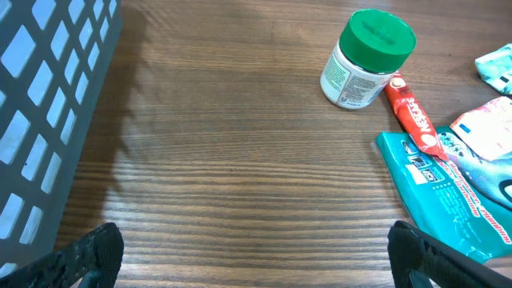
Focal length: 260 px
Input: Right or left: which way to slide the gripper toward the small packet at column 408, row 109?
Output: right
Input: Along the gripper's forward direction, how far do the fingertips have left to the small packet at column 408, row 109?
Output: 207 millimeters
